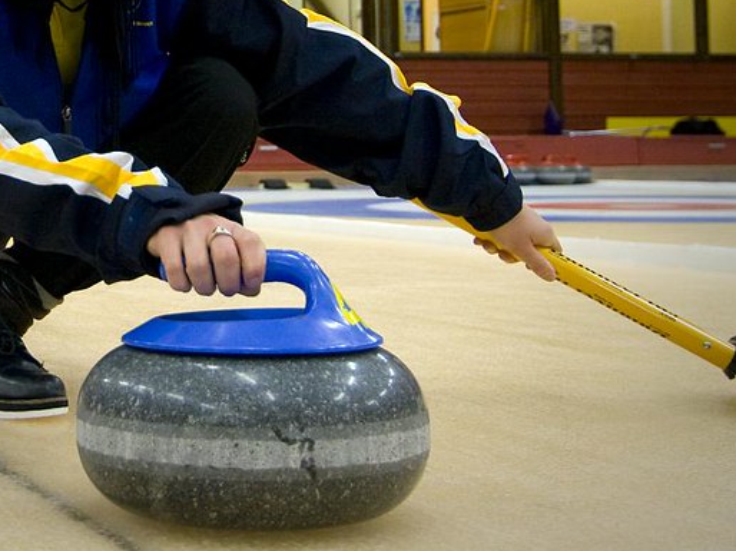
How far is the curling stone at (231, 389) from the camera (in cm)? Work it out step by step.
Edges: (75, 407), (428, 407)
Physical size ≈ 24.3 cm
Size in the image = 428 − 75 = 353 px
Focal length ≈ 1430 px
Depth = focal length × physical size ÷ size in the image = 1430 × 24.3 ÷ 353 = 98.4 cm
